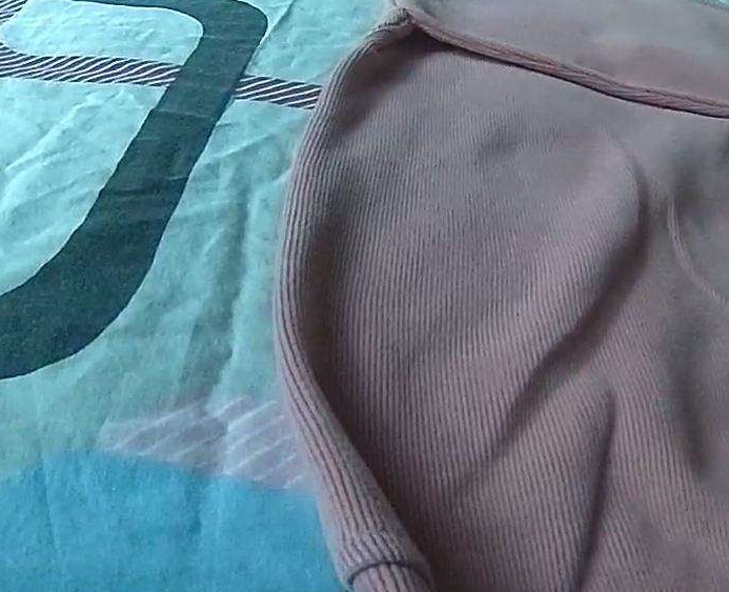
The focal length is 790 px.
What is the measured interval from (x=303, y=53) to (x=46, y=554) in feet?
0.798

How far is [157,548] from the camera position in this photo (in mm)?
151

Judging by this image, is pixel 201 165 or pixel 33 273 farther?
pixel 201 165

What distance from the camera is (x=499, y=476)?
0.172 m

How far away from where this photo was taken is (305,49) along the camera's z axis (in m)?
0.330

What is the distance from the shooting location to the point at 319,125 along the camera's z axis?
0.271 m

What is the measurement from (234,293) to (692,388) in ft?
0.424

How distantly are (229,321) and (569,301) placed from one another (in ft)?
0.313

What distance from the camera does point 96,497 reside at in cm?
15.7

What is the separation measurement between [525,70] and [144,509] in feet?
0.877

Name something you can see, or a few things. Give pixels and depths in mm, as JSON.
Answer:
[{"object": "pink ribbed sweater", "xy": [692, 334], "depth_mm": 224}]

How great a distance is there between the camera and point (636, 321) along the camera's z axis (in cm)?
22.3

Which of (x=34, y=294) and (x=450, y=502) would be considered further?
(x=34, y=294)

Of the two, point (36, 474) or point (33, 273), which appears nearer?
point (36, 474)

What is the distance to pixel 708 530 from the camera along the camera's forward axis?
16.8 centimetres

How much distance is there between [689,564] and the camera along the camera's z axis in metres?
0.161

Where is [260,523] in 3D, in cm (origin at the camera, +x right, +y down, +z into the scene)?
(-2.3, 4.7, 15.9)

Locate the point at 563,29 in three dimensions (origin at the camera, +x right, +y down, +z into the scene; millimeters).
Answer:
(99, -144, 390)
